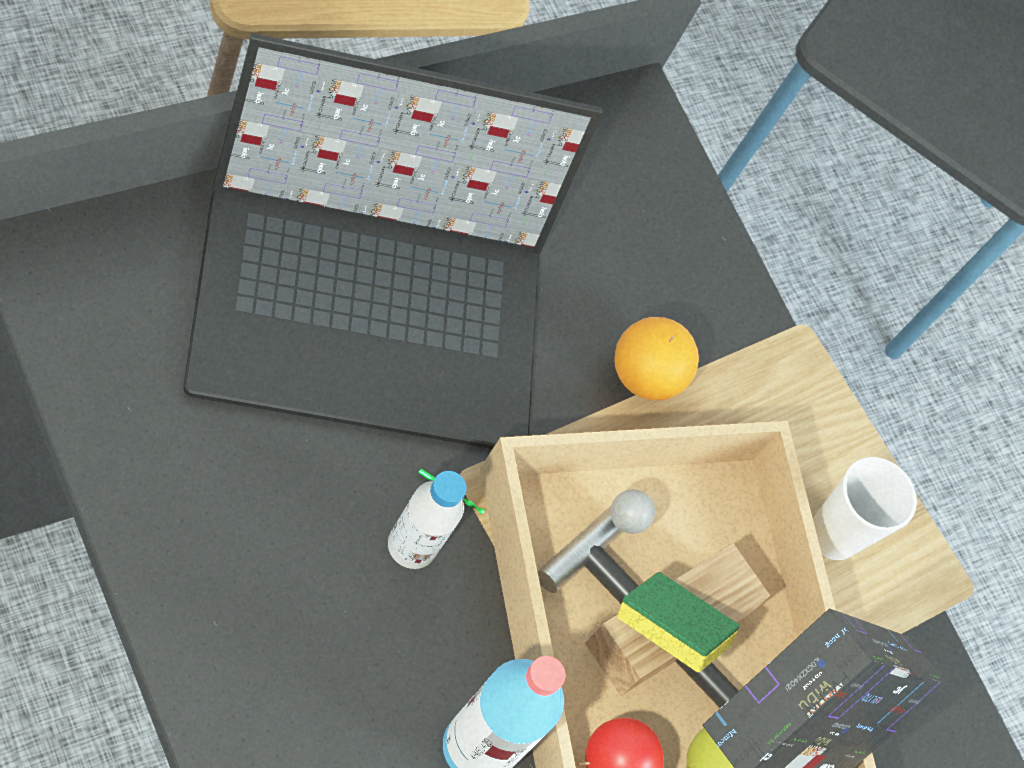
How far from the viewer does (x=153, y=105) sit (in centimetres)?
311.1

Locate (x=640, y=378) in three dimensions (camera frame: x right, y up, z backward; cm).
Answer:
(12.7, 0.5, -202.1)

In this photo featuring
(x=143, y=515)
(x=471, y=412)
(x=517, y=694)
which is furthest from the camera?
(x=471, y=412)

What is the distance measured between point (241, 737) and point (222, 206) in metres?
0.535

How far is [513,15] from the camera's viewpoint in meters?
2.790

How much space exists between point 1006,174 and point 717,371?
3.212ft

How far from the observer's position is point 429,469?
6.479 ft

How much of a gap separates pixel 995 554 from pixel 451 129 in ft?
5.080

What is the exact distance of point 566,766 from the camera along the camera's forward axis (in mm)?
1801

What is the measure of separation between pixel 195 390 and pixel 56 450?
14.1cm

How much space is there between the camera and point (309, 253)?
2.026 meters

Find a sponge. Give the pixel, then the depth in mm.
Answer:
(678, 621), 1869 mm

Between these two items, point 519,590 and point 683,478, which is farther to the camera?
point 683,478

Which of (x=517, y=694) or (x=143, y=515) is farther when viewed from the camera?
(x=143, y=515)

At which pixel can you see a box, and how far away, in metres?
(826, 698), 1.690 metres

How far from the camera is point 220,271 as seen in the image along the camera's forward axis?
1991 millimetres

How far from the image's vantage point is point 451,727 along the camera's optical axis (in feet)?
6.025

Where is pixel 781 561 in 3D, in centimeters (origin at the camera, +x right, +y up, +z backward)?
(26.7, -17.6, -202.5)

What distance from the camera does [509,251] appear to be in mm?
2093
